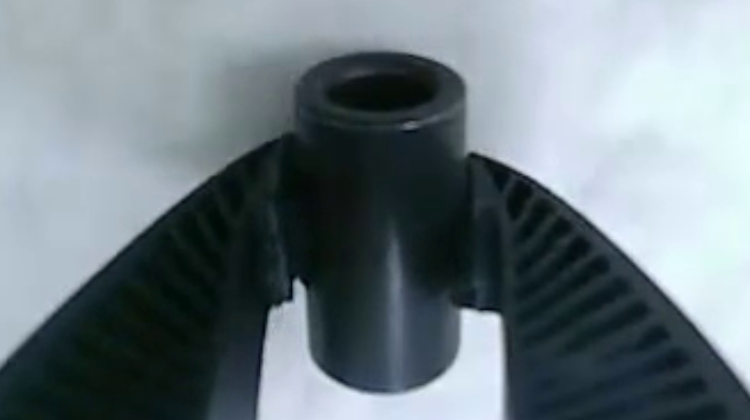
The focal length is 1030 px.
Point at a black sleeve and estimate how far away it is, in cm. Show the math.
Position in the image: (380, 259)
Endpoints: (368, 391), (379, 53)
Apparent span = √((379 - 368)² + (391 - 53)²) = 338 px
Physical span ≈ 4.3 cm
Distance from the camera = focal length · physical span / apparent span = 1030 · 4.3 / 338 = 13.1 cm
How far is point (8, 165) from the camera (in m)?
0.14
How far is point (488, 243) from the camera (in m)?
0.12
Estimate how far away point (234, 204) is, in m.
0.12
